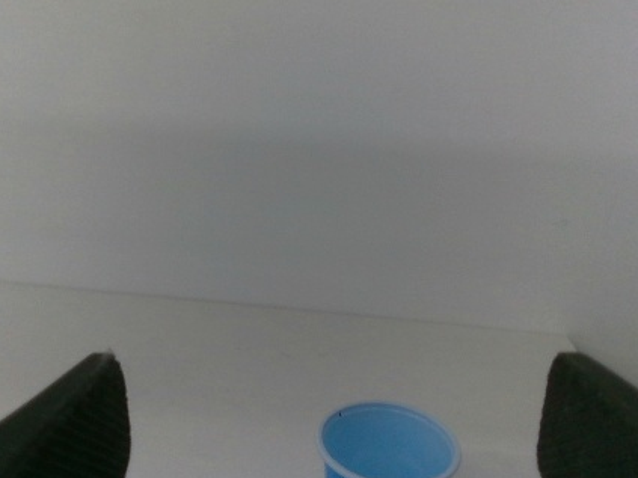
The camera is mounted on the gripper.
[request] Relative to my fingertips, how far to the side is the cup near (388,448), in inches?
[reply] right: 1.6
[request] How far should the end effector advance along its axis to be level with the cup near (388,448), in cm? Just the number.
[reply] 20.3
